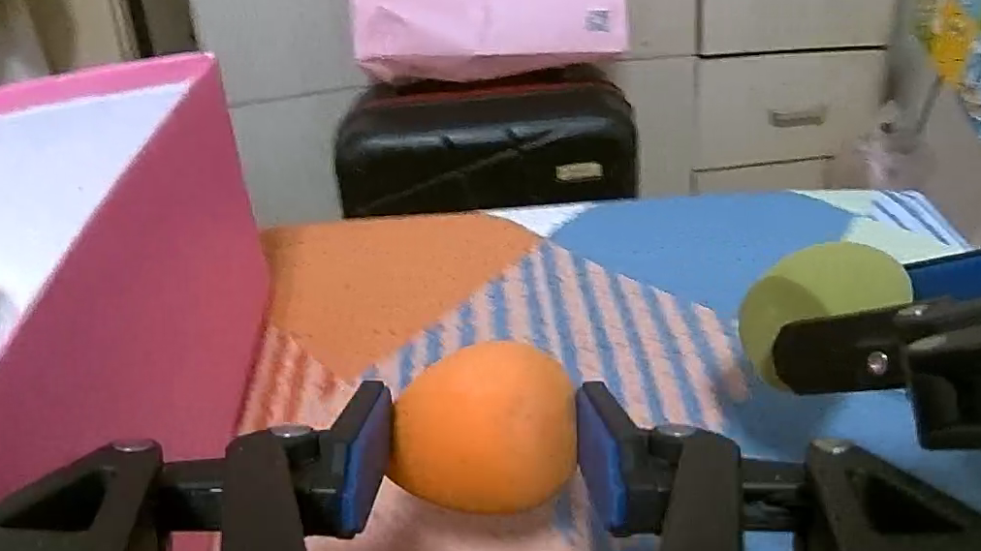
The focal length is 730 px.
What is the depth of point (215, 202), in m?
0.243
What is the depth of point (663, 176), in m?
1.075
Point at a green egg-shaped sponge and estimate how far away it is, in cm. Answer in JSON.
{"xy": [842, 276], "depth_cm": 17.0}
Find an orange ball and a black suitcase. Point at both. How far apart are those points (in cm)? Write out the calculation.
Orange ball: pixel (487, 420), depth ≈ 14.0 cm
Black suitcase: pixel (535, 137), depth ≈ 78.2 cm
Gap in the image plane ≈ 15.1 cm
Depth gap = 78.2 − 14.0 = 64.2 cm
Straight-line distance = √(gap in the image plane² + depth gap²) = √(15.1² + 64.2²) = 66.0 cm
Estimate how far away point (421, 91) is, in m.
0.869
